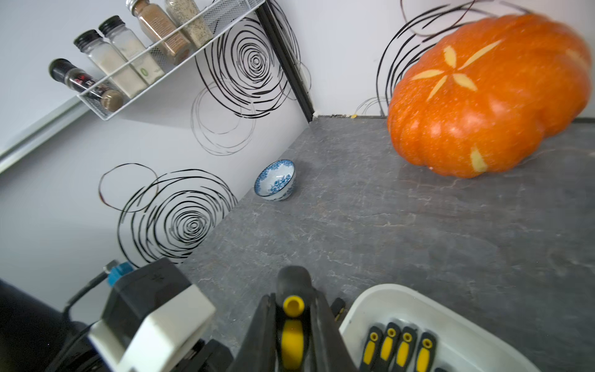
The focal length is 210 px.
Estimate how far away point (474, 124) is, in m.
0.264
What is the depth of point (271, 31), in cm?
62.6
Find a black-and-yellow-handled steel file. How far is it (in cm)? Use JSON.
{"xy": [375, 335], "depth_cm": 25.7}
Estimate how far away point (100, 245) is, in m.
0.508
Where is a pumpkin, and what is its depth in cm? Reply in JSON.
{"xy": [496, 89], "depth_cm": 25.0}
